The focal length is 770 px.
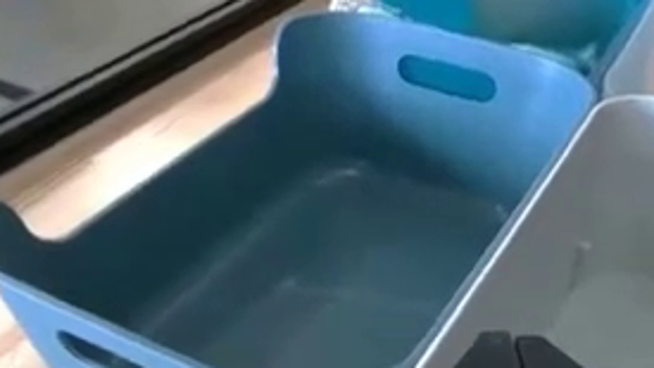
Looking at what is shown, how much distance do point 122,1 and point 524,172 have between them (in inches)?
109.34

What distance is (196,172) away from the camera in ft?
1.039

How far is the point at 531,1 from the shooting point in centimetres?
49.1

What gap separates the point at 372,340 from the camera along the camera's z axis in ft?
0.961

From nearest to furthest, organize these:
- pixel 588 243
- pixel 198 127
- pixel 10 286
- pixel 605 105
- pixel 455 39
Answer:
pixel 10 286
pixel 605 105
pixel 588 243
pixel 455 39
pixel 198 127

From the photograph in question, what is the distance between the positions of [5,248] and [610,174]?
21.1cm

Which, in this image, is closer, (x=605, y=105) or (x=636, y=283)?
(x=605, y=105)

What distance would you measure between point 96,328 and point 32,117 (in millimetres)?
242

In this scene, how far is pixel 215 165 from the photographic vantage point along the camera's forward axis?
0.325m

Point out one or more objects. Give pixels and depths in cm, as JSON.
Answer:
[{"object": "bins", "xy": [296, 267], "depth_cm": 33.0}]

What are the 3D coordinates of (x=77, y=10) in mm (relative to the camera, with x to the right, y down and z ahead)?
(-836, -585, 2832)

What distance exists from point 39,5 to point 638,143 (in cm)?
286.8

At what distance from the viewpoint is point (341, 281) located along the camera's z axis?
1.057 feet

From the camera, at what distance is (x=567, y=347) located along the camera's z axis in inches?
11.11

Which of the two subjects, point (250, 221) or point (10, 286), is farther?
point (250, 221)

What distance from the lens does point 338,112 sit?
37.1 centimetres

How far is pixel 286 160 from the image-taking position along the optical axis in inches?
14.26

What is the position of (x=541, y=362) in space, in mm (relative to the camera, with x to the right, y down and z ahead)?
(26, 22, 90)
